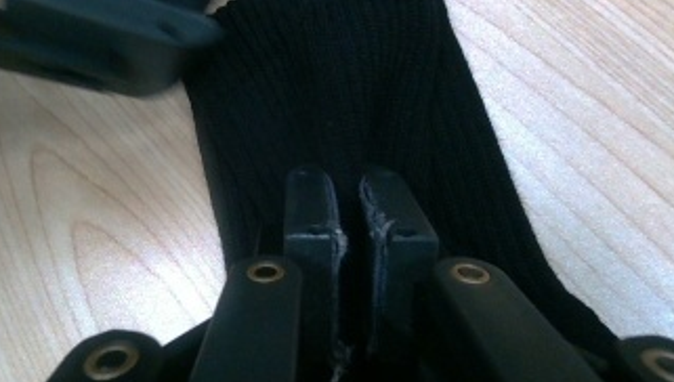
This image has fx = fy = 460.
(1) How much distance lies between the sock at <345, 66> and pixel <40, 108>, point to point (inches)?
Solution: About 3.9 inches apart.
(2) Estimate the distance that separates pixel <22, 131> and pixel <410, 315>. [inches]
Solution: Best guess: 5.0 inches.
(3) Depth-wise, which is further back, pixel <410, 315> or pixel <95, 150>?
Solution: That would be pixel <95, 150>.
